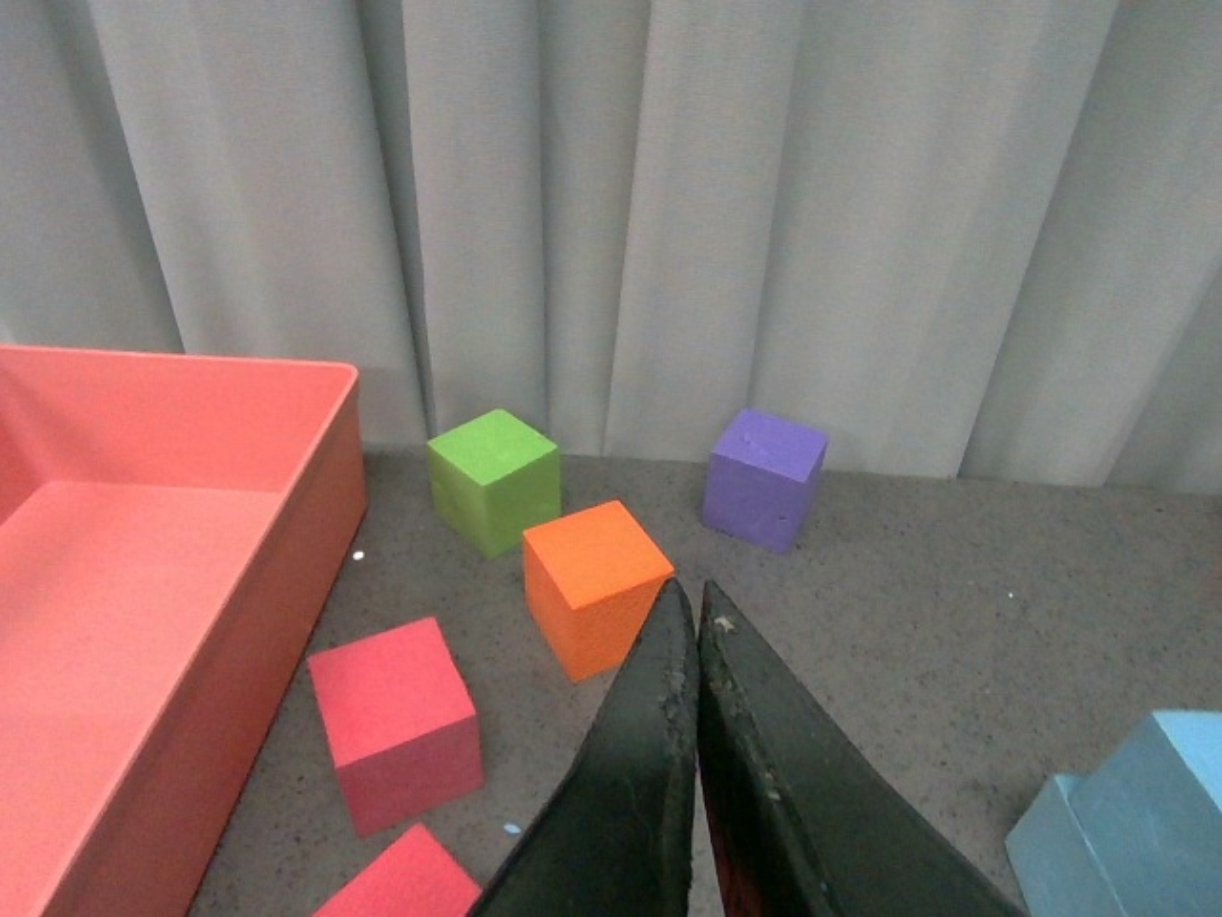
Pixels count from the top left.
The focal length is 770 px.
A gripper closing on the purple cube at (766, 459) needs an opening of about 7 cm.
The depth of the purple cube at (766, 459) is 48 cm.
